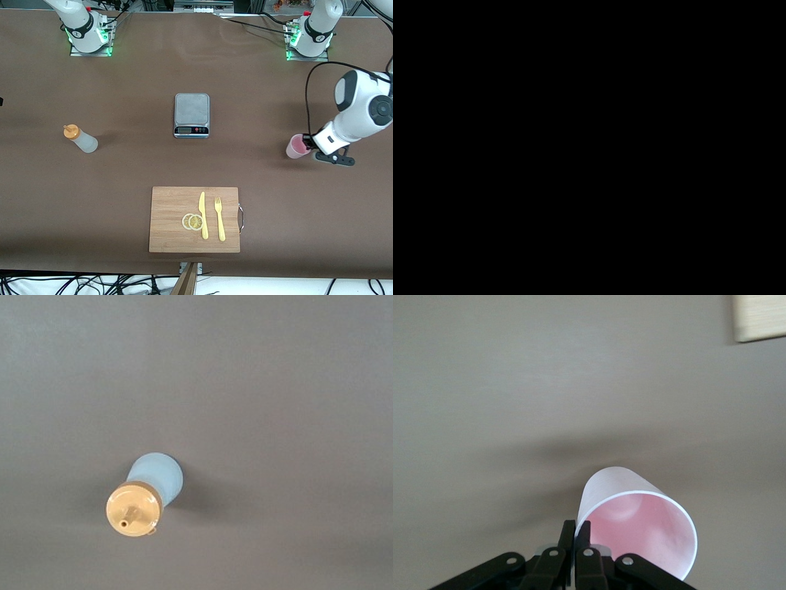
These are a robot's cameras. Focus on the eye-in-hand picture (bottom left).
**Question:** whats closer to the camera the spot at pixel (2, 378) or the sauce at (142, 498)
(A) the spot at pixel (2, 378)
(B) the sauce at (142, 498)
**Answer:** (B)

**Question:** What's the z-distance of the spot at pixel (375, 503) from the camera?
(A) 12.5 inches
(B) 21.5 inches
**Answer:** (B)

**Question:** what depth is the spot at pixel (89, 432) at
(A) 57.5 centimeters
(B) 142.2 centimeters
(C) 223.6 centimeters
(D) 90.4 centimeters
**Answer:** (A)

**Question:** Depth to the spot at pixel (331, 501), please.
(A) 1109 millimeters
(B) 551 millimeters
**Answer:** (B)

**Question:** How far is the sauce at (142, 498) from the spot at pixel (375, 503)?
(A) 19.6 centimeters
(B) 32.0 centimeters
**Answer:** (B)

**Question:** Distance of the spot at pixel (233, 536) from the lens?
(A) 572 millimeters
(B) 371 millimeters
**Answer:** (A)

